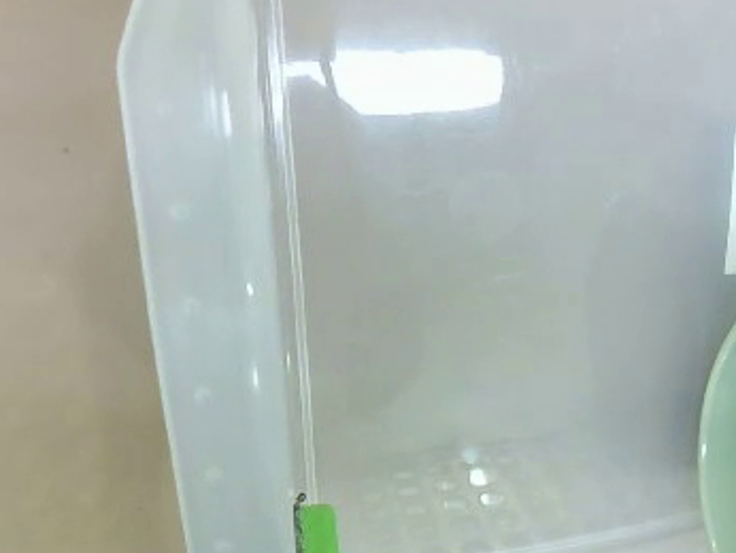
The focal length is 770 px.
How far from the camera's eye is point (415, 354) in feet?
0.61

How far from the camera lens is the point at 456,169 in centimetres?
17.2

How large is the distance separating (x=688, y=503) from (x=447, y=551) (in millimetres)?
78

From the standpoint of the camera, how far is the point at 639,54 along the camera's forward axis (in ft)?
0.56

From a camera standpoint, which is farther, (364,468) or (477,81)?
(364,468)

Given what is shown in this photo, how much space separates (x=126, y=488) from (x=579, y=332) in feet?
0.41

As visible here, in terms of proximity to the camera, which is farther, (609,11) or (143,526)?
(143,526)

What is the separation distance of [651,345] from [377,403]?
7.5 cm

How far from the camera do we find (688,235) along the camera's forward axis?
0.19 meters

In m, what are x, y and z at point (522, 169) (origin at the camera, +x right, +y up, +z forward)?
(0.036, 0.025, 0.175)

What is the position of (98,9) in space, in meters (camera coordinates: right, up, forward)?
(-0.058, 0.060, 0.157)

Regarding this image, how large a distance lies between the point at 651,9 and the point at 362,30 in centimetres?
6.9

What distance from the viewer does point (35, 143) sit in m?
0.16

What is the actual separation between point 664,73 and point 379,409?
0.11 meters

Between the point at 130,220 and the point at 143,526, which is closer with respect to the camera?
the point at 130,220

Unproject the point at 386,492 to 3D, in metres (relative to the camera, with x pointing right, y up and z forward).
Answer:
(0.006, -0.057, 0.198)

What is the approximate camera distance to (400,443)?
194mm

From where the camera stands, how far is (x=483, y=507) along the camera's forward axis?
20.3 centimetres

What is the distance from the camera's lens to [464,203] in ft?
0.57

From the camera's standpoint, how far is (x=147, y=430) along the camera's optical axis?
0.19 m

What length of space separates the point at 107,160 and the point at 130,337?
0.04 metres
